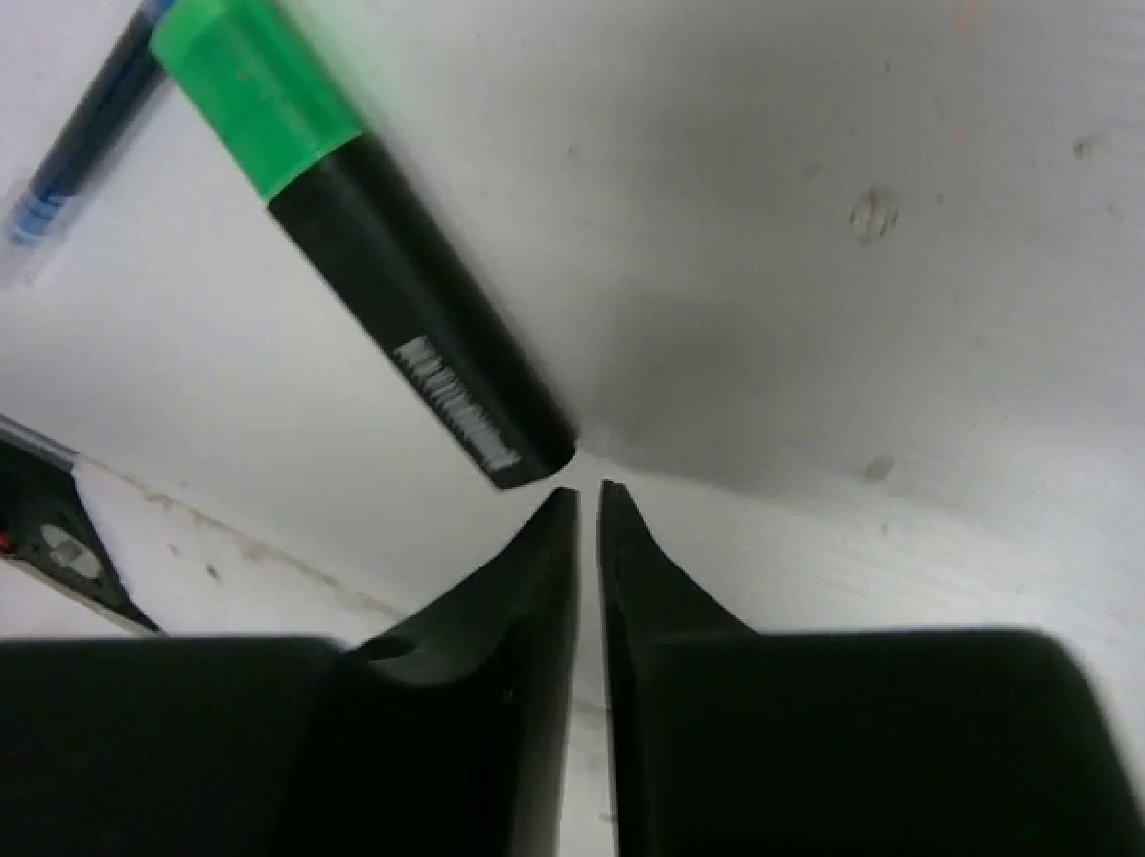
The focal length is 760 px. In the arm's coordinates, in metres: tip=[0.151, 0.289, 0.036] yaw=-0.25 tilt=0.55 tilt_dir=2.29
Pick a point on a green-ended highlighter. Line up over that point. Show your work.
Green-ended highlighter: pixel (330, 185)
Going straight down, the gripper lands at: (612, 473)
Offset right in the picture ≈ -0.044 m
Offset up in the picture ≈ 0.059 m
Picture right, in the arm's axes = (cos(yaw), sin(yaw)) = (cos(-0.25), sin(-0.25)) = (0.969, -0.247)
Picture up, in the arm's axes = (-sin(yaw), cos(yaw)) = (0.247, 0.969)
Move = offset right × picture right + offset up × picture up = -0.044 × (0.969, -0.247) + 0.059 × (0.247, 0.969) = (-0.028, 0.068) m
Goal = tip + move = (0.151, 0.289) + (-0.028, 0.068) = (0.123, 0.357) m
Distance to move = √((-0.028)² + 0.068²) = 0.074 m
Lined up already (within 0.02 m)? 0.074 ≥ 0.02, so no
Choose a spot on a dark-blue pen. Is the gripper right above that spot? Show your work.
Dark-blue pen: pixel (129, 75)
Going straight down, the gripper lands at: (612, 473)
Offset right in the picture ≈ -0.102 m
Offset up in the picture ≈ 0.071 m
Picture right, in the arm's axes = (cos(yaw), sin(yaw)) = (cos(-0.25), sin(-0.25)) = (0.969, -0.247)
Picture up, in the arm's axes = (-sin(yaw), cos(yaw)) = (0.247, 0.969)
Move = offset right × picture right + offset up × picture up = -0.102 × (0.969, -0.247) + 0.071 × (0.247, 0.969) = (-0.081, 0.094) m
Goal = tip + move = (0.151, 0.289) + (-0.081, 0.094) = (0.070, 0.383) m
Distance to move = √((-0.081)² + 0.094²) = 0.124 m
Lined up (within 0.02 m)? 0.124 ≥ 0.02, so no
